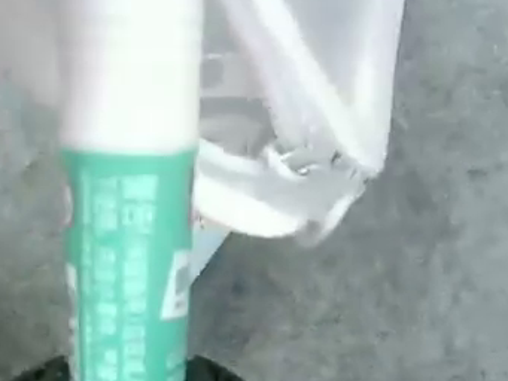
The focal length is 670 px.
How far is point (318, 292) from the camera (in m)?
0.280
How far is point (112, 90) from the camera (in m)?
0.105
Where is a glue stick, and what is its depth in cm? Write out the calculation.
Pixel: (133, 226)
Edge pixels: (69, 242), (191, 244)
Apparent size = sqrt((191 - 69)^2 + (244 - 242)^2) = 122 px
True size: about 2.1 cm
Depth = focal length * true size / apparent size = 670 * 2.1 / 122 = 11.5 cm
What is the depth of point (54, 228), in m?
0.269
